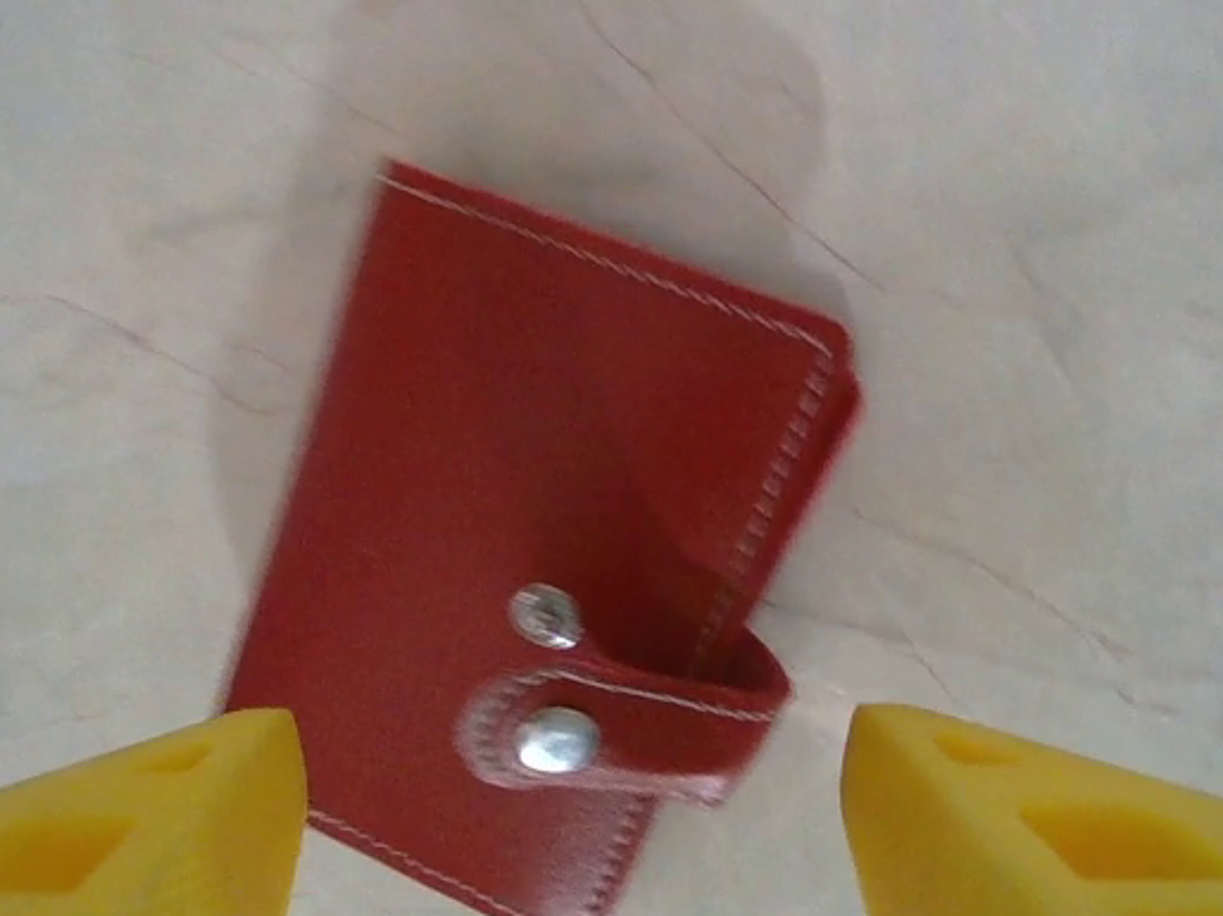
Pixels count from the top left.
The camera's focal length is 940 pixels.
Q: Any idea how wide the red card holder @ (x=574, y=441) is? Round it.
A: I'd estimate 7cm.
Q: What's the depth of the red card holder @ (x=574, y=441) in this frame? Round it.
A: The red card holder @ (x=574, y=441) sits about 13cm away.
